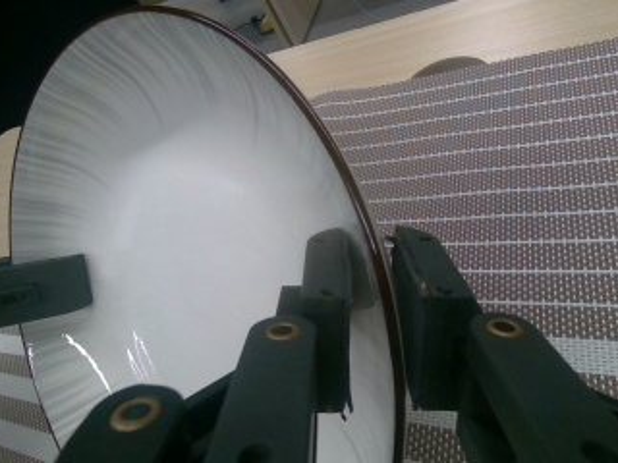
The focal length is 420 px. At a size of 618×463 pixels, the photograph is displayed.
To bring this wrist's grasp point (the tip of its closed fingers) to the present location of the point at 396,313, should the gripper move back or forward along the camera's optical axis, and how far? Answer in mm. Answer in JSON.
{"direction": "back", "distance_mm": 32}

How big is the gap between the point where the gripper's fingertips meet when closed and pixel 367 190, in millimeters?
107

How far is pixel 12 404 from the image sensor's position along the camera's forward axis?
0.245 metres

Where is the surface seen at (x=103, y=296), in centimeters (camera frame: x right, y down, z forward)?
(-9.2, 2.9, 19.2)

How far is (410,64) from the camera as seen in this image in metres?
0.255

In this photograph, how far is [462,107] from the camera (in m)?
0.216

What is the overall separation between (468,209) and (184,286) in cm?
12.6

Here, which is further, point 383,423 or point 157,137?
point 157,137

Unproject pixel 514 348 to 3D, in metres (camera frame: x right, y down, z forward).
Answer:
(0.031, 0.018, 0.062)

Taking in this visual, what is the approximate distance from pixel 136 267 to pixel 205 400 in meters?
0.139

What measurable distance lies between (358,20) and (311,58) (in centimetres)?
134.9

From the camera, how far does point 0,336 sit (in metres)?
0.288

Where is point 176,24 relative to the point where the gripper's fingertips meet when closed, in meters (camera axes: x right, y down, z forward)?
(-0.051, -0.064, 0.007)

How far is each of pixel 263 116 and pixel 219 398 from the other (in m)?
0.083

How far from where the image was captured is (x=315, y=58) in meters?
0.308

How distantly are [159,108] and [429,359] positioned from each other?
5.40 inches

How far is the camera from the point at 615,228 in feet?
0.489

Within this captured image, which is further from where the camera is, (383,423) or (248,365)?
(383,423)

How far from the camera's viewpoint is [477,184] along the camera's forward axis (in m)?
0.186

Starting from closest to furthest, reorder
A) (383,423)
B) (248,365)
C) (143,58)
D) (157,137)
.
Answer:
(248,365)
(383,423)
(143,58)
(157,137)

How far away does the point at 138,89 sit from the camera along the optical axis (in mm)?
158

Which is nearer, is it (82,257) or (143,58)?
(143,58)

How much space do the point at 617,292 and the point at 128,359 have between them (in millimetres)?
195

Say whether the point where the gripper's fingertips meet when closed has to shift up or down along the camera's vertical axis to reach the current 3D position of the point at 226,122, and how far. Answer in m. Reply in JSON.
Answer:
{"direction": "up", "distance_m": 0.043}

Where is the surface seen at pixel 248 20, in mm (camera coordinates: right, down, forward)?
(-271, -951, 1895)

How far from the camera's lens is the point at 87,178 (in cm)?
18.3

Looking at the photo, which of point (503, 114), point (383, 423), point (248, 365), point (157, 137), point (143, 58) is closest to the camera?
point (248, 365)
